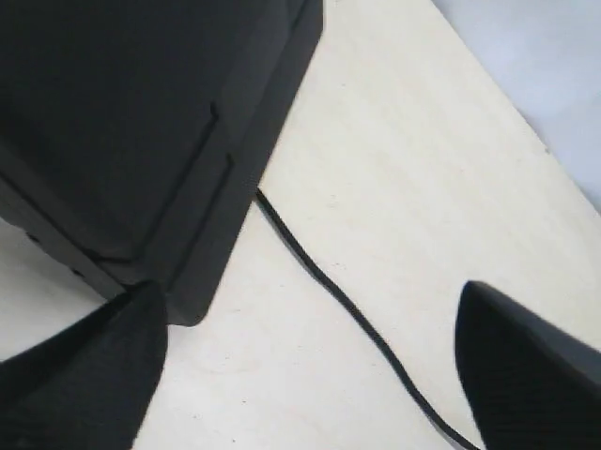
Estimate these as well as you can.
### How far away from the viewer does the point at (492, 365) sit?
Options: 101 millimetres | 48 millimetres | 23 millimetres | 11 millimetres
101 millimetres

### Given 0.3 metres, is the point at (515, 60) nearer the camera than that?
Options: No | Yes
No

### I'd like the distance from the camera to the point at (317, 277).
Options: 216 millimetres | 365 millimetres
365 millimetres

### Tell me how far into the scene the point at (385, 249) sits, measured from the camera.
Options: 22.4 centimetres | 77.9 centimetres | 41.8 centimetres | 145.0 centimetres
41.8 centimetres

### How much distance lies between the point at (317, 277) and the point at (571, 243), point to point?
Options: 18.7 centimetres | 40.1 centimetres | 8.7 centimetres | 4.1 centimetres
40.1 centimetres

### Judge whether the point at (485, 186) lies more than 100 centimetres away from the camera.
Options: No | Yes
No

